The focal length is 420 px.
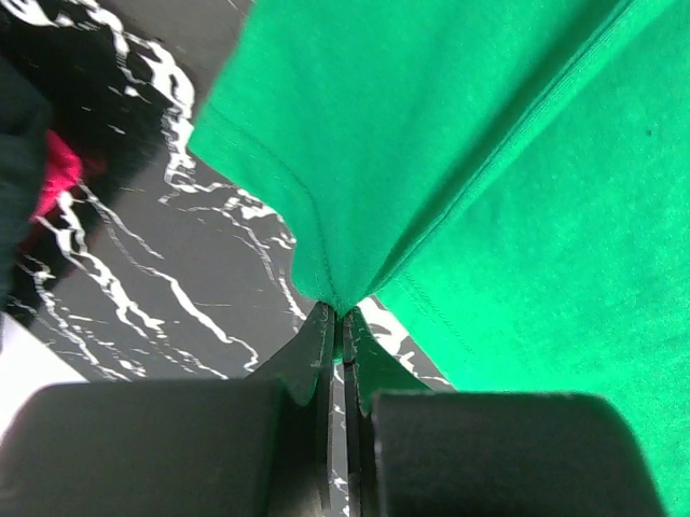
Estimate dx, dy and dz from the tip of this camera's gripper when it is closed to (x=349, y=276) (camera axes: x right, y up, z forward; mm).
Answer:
(3, 14, 22)

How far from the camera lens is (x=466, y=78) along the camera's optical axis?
0.15 metres

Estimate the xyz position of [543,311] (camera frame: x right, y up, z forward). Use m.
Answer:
(0.091, -0.023, 0.194)

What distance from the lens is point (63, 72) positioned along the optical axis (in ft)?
0.64

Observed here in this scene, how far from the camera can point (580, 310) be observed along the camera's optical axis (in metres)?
0.19

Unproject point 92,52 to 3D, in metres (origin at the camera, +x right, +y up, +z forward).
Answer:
(-0.114, 0.095, 0.187)

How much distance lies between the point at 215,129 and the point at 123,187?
0.07 m

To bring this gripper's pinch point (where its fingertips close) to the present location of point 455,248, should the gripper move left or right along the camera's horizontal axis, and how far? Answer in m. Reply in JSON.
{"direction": "right", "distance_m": 0.050}

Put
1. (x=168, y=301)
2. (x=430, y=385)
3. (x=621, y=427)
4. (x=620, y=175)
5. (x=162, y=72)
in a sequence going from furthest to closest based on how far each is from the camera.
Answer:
1. (x=168, y=301)
2. (x=162, y=72)
3. (x=620, y=175)
4. (x=430, y=385)
5. (x=621, y=427)

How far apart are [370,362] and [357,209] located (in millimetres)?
95

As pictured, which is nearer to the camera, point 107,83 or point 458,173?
point 458,173

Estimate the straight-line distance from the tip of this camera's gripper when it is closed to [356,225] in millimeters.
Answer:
45

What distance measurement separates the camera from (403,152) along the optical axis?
170 mm

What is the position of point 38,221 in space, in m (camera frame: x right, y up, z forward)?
(-0.186, 0.025, 0.250)

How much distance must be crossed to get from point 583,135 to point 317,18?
10.7cm

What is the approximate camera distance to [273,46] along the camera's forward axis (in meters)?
0.17

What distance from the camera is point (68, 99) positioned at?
0.20m

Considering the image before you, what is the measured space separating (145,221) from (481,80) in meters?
0.18

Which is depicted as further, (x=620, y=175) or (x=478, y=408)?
(x=620, y=175)

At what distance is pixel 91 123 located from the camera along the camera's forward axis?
206mm

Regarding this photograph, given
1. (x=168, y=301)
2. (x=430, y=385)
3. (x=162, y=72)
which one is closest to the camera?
(x=430, y=385)

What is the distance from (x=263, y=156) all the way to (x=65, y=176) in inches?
4.22

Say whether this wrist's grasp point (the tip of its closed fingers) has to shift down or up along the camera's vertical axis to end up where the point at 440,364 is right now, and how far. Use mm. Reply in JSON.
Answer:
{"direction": "down", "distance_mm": 34}

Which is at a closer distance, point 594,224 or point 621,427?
point 621,427

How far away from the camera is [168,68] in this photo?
0.593ft

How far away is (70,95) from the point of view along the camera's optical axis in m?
0.20

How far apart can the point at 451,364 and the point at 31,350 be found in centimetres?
31.7
